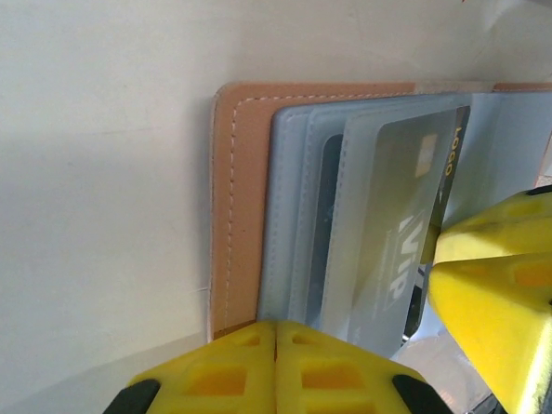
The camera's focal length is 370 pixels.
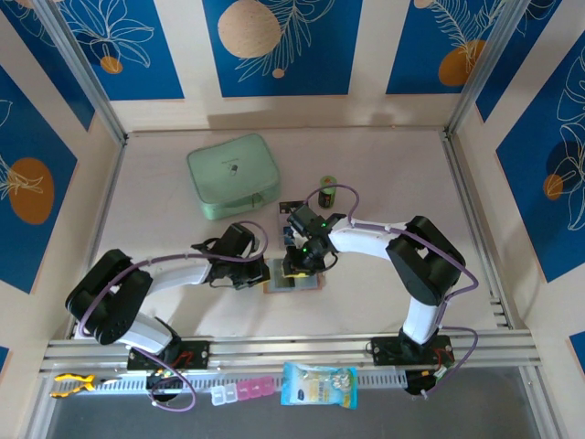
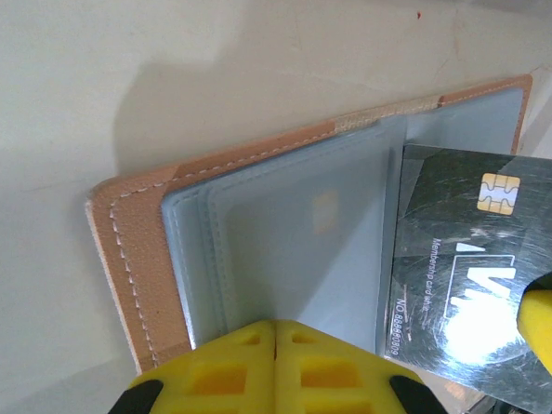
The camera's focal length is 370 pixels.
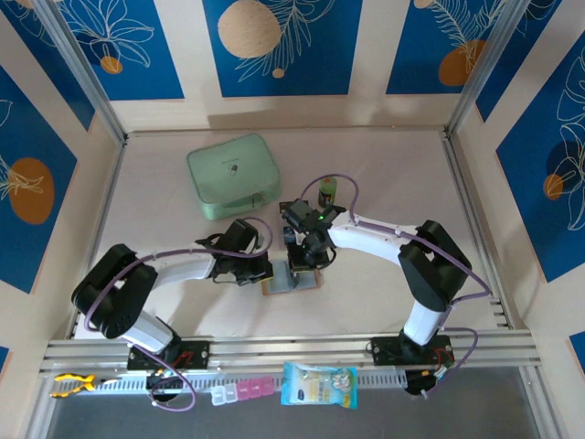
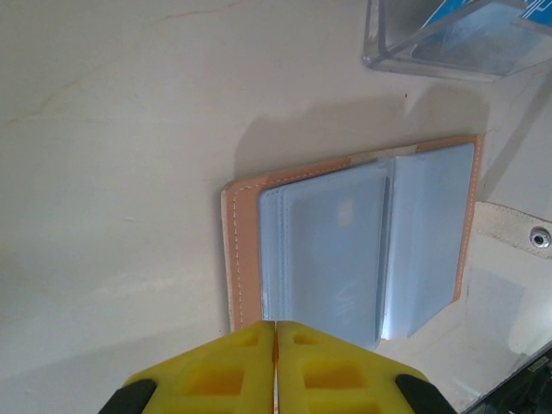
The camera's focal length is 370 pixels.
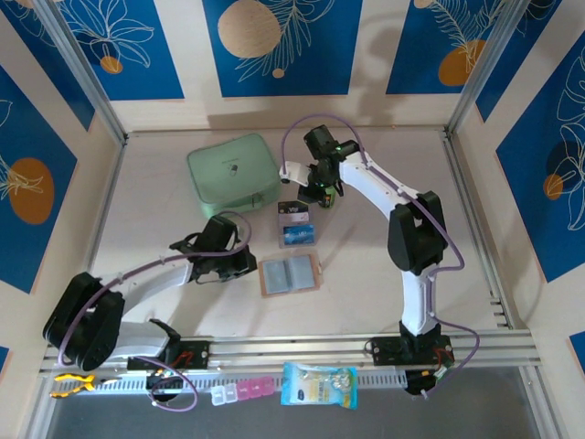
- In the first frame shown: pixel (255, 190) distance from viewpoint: 8 cm
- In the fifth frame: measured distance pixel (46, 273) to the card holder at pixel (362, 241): 11 cm
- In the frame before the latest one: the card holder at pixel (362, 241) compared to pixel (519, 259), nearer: the card holder at pixel (362, 241)
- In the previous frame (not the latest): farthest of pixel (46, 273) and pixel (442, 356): pixel (442, 356)
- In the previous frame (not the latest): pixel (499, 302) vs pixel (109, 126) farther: pixel (499, 302)
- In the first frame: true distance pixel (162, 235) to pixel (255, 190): 2 cm
